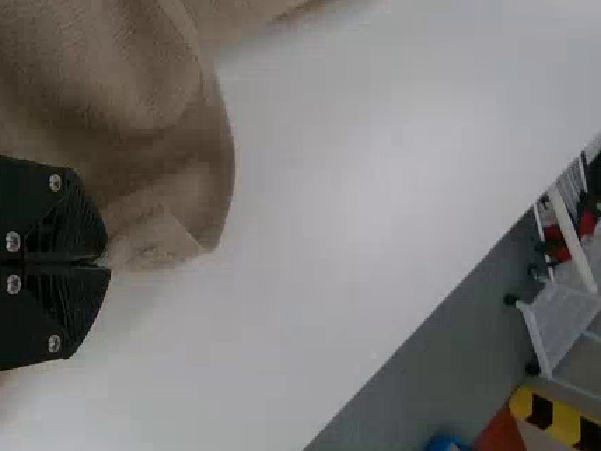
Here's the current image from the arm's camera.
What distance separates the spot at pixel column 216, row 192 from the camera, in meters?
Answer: 0.274 metres
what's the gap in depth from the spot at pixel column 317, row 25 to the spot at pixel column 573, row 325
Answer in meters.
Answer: 1.746 metres
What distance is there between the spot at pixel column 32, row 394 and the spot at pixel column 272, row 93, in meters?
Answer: 0.199 metres
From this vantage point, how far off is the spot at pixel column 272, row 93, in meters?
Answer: 0.308 metres
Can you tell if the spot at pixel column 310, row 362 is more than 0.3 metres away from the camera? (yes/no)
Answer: yes
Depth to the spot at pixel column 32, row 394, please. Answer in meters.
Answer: 0.262 metres
